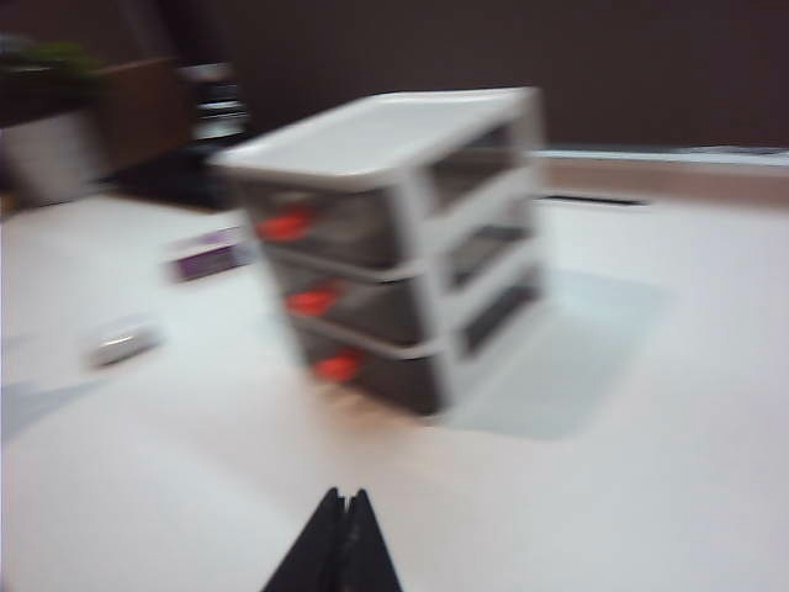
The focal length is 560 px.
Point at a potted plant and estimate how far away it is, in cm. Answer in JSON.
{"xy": [51, 80], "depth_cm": 87.6}
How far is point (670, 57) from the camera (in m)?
0.57
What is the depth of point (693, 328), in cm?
37.1
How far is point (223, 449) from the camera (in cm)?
34.3
